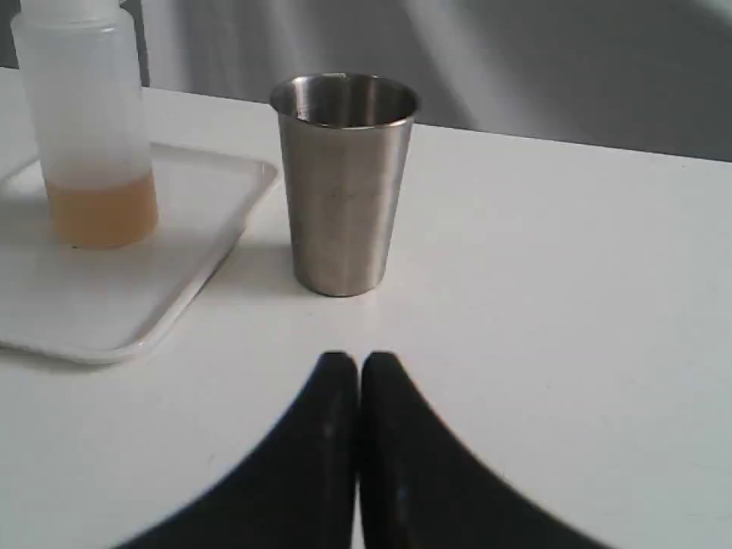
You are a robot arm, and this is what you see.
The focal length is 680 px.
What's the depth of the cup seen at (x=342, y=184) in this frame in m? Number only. 0.410
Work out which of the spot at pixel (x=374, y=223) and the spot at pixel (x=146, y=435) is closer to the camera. spot at pixel (x=146, y=435)
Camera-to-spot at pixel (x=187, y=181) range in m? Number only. 0.574
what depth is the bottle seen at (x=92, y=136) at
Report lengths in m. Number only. 0.430
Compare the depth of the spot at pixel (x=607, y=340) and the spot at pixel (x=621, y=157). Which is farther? spot at pixel (x=621, y=157)
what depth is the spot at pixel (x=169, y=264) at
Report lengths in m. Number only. 0.470
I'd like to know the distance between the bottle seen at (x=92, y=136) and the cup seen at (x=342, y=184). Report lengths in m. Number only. 0.164
